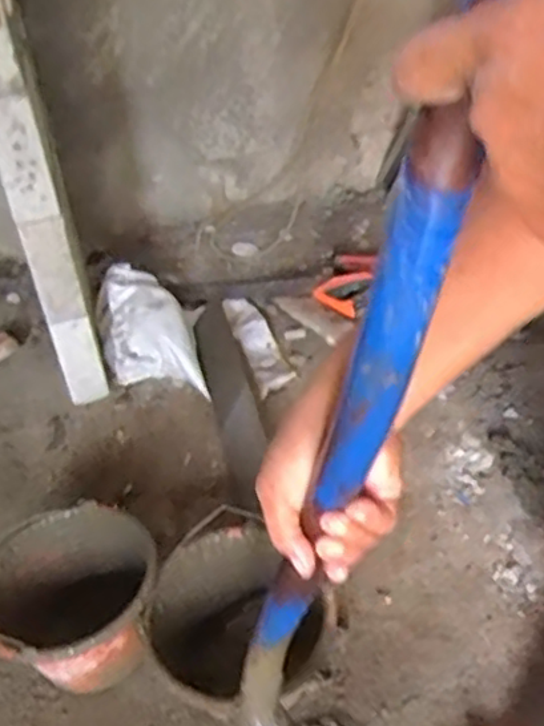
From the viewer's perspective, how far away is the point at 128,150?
172.7 centimetres

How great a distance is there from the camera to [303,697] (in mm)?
1003

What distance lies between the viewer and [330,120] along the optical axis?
1.768m

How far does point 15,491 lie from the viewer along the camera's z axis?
4.278ft

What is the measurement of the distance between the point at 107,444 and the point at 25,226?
1.334 ft

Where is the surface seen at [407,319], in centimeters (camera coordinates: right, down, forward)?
(6.2, -2.0, 36.0)

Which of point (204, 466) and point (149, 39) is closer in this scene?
point (204, 466)

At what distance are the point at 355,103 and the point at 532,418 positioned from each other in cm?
87.5

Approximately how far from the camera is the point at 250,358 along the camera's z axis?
149.7cm

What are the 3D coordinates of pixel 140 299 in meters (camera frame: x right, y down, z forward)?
(-0.253, -0.121, 1.478)

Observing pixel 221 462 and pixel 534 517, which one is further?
pixel 221 462

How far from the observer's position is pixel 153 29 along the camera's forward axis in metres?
1.598

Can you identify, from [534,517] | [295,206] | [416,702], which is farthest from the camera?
[295,206]

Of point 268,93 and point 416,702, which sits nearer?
point 416,702

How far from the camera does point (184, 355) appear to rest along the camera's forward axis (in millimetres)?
1453

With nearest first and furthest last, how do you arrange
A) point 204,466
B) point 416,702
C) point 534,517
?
point 416,702 → point 534,517 → point 204,466

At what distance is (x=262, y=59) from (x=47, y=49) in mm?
449

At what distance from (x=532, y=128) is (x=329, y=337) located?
1.210 metres

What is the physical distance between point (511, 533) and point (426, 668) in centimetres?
25.6

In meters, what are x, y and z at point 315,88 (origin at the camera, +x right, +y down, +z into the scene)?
(0.094, -0.596, 1.690)

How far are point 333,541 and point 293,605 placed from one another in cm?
12.8

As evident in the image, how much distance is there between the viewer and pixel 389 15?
5.491 ft

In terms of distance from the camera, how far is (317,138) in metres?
1.755
